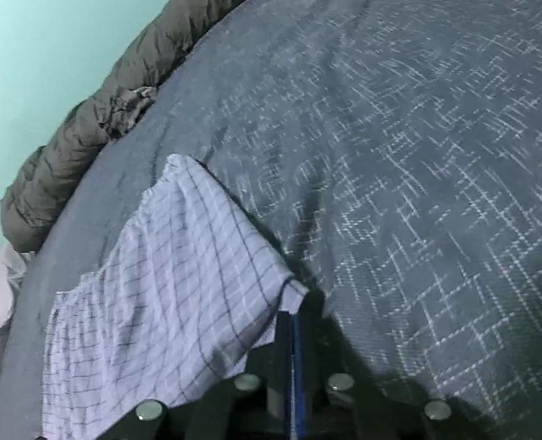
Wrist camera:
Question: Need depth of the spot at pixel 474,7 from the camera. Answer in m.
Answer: The depth is 0.149 m.

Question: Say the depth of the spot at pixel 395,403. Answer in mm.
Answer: 64 mm.

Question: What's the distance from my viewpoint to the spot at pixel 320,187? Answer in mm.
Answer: Estimated at 163 mm.

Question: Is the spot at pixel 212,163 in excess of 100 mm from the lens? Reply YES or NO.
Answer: YES

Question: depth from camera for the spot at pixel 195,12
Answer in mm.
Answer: The camera is 638 mm from the spot at pixel 195,12.

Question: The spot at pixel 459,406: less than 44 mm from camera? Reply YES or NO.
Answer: NO

